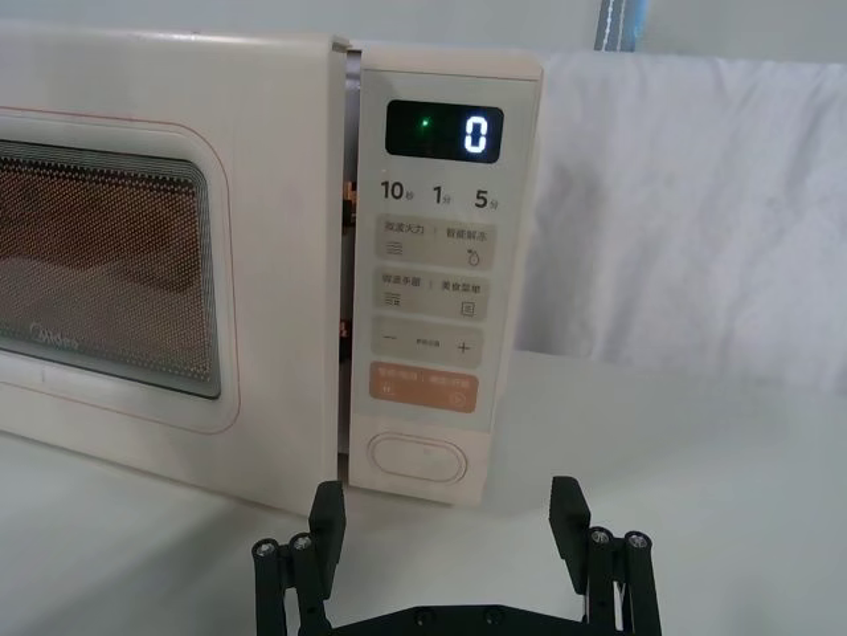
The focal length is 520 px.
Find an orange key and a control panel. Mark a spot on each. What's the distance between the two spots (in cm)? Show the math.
Orange key: pixel (424, 387), depth ~ 27.7 cm
Control panel: pixel (445, 200), depth ~ 24.1 cm
Offset across the image ~ 9.1 cm
Depth offset = 27.7 - 24.1 = 3.6 cm
Distance = sqrt(offset across the image**2 + depth offset**2) = sqrt(9.1**2 + 3.6**2) = 9.8 cm
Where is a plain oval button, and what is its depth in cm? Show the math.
Location: (420, 460)
Edges: (369, 450), (467, 465)
Span in pixels = sqrt((467 - 369)**2 + (465 - 450)**2) = 99 px
Physical span ~ 5.6 cm
Distance from the camera = focal length * physical span / span in pixels = 520 * 5.6 / 99 = 29.4 cm
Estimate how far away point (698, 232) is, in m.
0.560
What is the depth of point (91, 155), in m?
0.244
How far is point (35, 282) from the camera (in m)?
0.289
